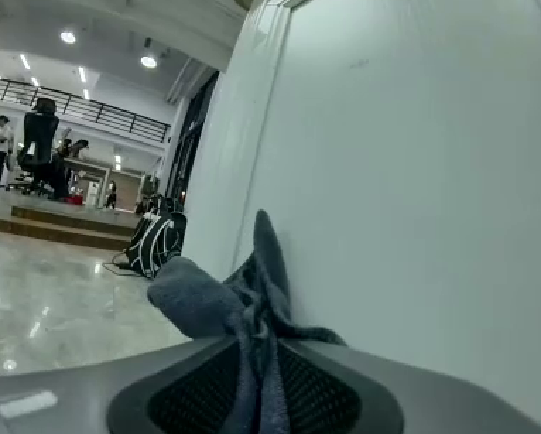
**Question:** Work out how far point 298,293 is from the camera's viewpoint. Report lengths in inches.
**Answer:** Estimated at 4.1 in.

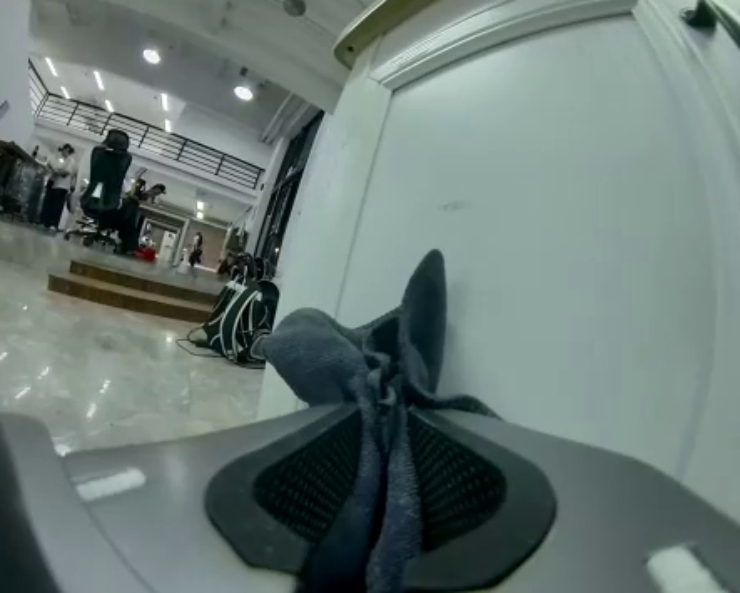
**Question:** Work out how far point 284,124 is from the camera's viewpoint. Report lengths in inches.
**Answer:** Estimated at 210.2 in.

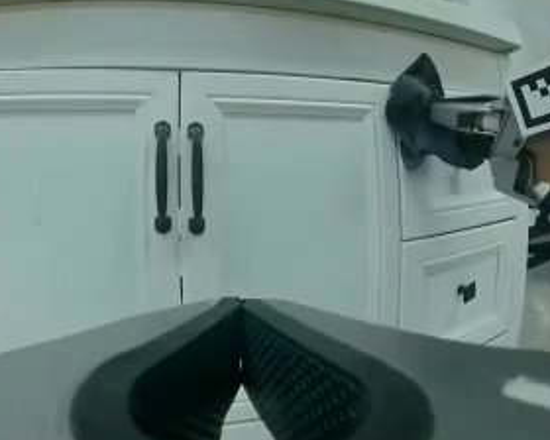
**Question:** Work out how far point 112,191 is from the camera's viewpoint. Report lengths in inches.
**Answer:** Estimated at 11.2 in.

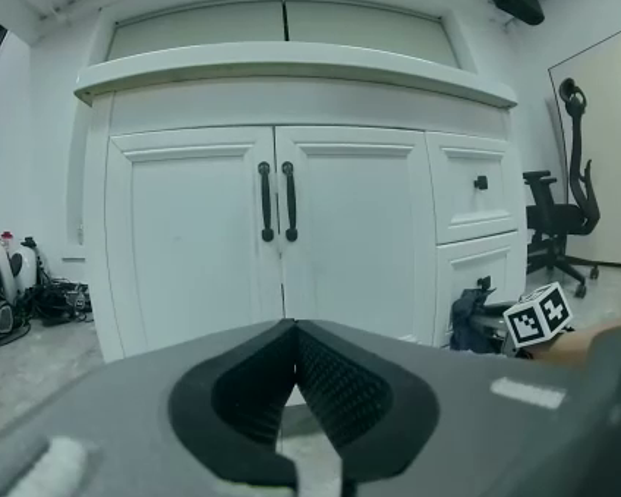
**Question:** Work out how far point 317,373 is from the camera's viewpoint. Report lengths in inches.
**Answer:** Estimated at 3.8 in.

